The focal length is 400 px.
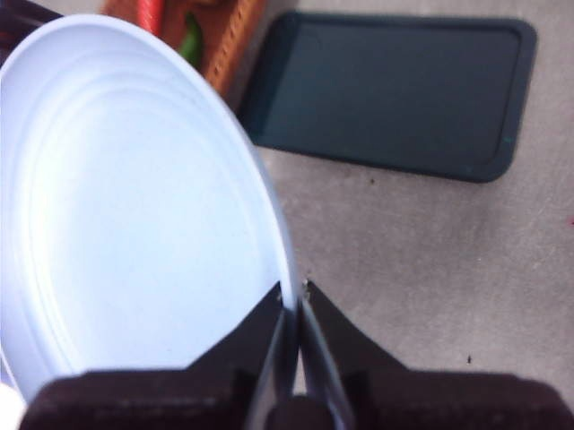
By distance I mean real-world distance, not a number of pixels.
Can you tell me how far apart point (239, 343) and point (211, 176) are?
0.087 metres

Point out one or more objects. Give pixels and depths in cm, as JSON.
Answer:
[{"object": "blue plate", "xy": [135, 206], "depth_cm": 18.8}]

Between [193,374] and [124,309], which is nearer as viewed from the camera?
[193,374]

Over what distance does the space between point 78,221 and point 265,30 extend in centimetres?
34.9

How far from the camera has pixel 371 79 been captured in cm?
40.3

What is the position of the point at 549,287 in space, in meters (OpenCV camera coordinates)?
(0.192, 0.055, 0.306)

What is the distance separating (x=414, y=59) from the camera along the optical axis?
0.396 m

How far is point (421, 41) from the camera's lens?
0.400m

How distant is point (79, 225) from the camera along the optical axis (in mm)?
204

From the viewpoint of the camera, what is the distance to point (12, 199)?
20.9cm

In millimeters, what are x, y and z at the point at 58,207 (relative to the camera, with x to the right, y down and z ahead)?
(-120, -3, 207)

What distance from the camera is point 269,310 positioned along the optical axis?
106mm

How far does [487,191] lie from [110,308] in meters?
0.296

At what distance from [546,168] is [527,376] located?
0.538ft

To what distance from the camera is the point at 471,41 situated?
38.4cm

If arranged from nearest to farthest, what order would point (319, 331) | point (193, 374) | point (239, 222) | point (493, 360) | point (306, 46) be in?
point (193, 374), point (319, 331), point (239, 222), point (493, 360), point (306, 46)

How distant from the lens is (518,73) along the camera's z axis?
14.11 inches

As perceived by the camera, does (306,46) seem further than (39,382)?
Yes
